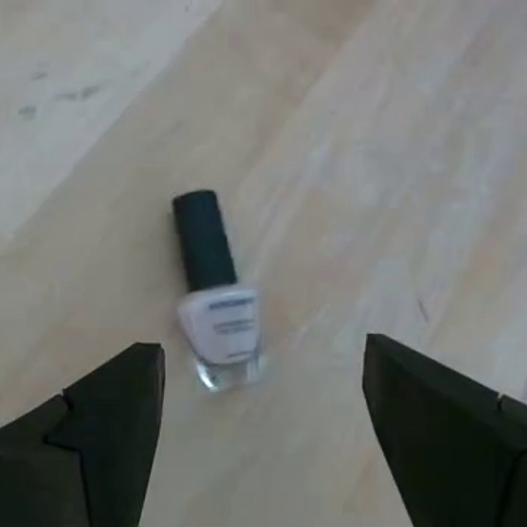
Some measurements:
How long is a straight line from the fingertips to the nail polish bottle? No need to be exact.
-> 0.04 metres
